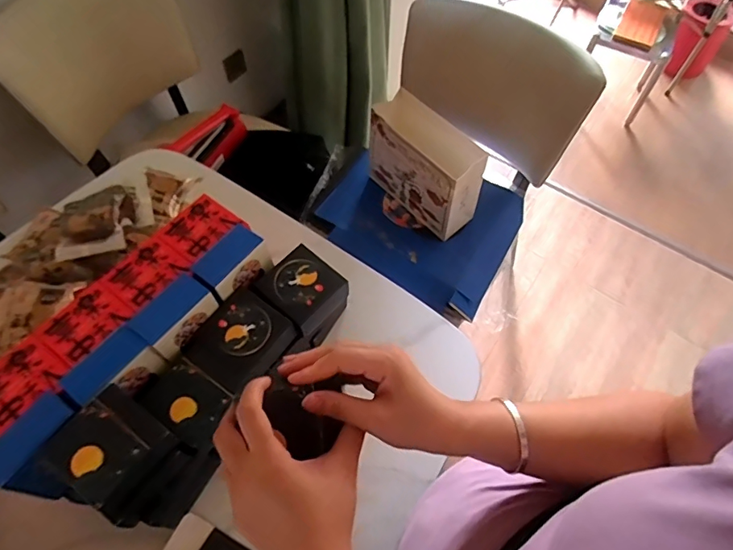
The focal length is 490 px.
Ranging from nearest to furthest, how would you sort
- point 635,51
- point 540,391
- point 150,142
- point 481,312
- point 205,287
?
point 205,287, point 481,312, point 150,142, point 540,391, point 635,51

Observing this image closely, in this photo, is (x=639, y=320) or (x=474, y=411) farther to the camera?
(x=639, y=320)

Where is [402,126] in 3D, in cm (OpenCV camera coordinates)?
(7.8, -32.0, 103.0)

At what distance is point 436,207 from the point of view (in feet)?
3.409

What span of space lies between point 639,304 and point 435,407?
1.377 meters

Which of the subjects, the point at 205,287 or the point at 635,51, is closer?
the point at 205,287

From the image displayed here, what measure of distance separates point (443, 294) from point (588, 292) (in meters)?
0.713

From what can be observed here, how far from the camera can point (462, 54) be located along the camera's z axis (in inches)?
40.88

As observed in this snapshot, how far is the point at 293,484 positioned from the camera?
0.359 m

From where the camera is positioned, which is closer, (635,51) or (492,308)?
(492,308)

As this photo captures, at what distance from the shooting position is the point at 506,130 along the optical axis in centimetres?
110.0

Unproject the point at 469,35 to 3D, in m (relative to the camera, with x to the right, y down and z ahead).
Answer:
(0.218, -0.506, 1.002)

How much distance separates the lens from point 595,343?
4.752 ft

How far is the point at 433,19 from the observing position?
1033 mm

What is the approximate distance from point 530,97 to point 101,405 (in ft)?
3.087

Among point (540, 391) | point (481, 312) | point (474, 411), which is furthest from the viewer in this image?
point (540, 391)

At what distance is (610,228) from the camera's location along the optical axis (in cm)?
158.8

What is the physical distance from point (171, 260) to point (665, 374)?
1.405 m

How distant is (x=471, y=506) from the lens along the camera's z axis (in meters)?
0.467

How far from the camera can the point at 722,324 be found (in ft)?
4.761

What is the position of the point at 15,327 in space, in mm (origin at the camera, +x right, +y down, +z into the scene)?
(-464, 68, 672)

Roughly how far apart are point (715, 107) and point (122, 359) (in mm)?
2162

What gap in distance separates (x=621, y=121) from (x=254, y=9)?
139.7 cm
